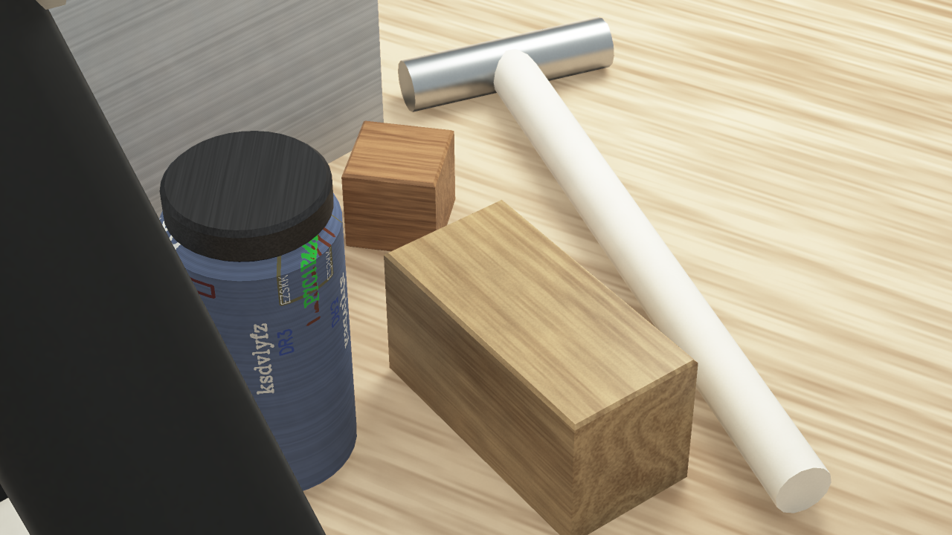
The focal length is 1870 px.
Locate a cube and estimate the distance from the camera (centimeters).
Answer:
(397, 185), 85.1 centimeters

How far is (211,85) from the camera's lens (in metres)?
0.848

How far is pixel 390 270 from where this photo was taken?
30.55 inches

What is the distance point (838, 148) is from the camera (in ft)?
3.076

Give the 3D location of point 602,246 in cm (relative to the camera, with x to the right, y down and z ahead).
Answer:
(5.8, -1.0, 86.6)

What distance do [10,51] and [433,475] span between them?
35.0 centimetres

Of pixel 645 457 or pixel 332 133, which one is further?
pixel 332 133

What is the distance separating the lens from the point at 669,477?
75.9 cm

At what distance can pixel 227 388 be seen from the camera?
507mm

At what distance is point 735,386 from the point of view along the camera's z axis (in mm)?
774

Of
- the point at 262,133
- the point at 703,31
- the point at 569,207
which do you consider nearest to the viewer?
the point at 262,133

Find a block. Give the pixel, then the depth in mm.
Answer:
[540, 368], 722 mm

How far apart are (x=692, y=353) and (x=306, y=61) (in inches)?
9.24

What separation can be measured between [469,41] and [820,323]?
0.276 meters

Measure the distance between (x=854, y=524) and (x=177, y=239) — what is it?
0.291 metres

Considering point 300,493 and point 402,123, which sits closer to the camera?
point 300,493

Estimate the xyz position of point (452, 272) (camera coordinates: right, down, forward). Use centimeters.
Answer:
(-1.0, 0.2, 76.5)

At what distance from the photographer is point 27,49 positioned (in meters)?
0.470

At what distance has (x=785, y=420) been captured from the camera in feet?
2.494
